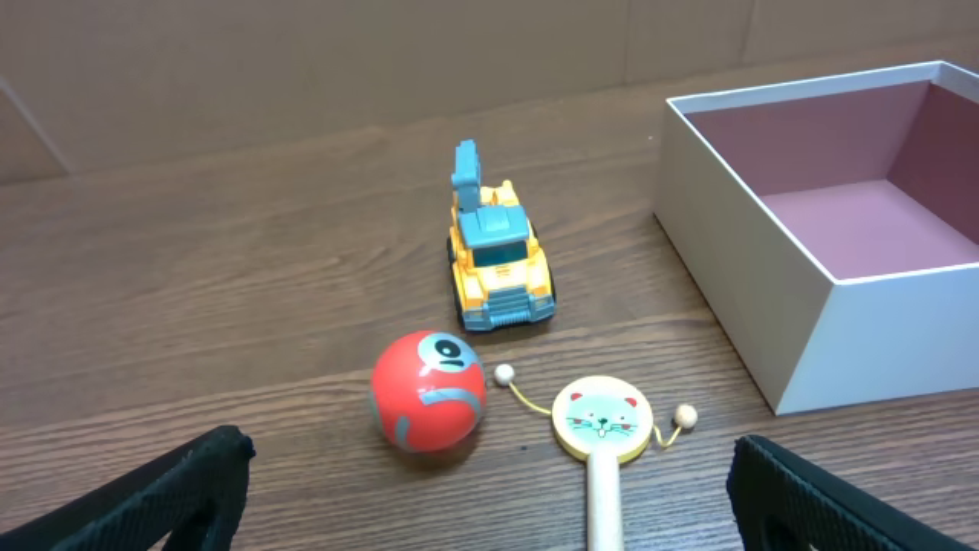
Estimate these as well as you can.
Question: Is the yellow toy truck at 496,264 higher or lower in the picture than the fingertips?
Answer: higher

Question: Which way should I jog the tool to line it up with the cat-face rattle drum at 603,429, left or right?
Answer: right

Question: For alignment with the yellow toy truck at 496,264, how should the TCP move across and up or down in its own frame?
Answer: 0.3 centimeters to the right, 5.1 centimeters down

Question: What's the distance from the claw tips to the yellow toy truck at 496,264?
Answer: 20.3 centimeters

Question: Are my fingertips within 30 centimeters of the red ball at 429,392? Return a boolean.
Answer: true

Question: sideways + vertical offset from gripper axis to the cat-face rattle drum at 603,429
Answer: 5.6 centimeters to the right, 10.4 centimeters down

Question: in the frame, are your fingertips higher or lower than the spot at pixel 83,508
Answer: higher

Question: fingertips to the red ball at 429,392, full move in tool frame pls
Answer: 2.8 centimeters to the left, 7.4 centimeters down, 10.8 centimeters forward

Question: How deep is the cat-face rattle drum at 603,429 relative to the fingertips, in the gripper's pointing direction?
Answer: 11.8 centimeters

